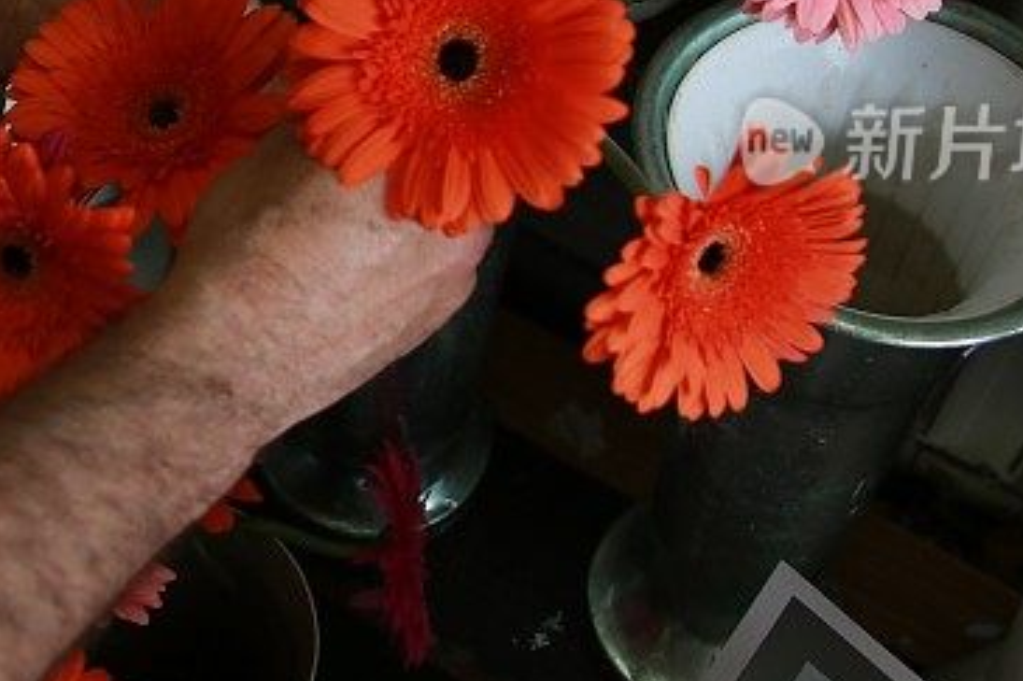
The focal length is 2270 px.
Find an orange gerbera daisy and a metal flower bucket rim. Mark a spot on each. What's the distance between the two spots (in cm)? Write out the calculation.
Orange gerbera daisy: pixel (461, 57), depth ≈ 64.4 cm
Metal flower bucket rim: pixel (917, 326), depth ≈ 78.1 cm
Offset in the image plane ≈ 19.2 cm
Depth offset = 78.1 − 64.4 = 13.7 cm
Distance = √(offset in the image plane² + depth offset²) = √(19.2² + 13.7²) = 23.6 cm
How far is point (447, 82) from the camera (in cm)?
64.5
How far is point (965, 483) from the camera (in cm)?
121.4
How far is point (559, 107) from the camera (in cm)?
63.0
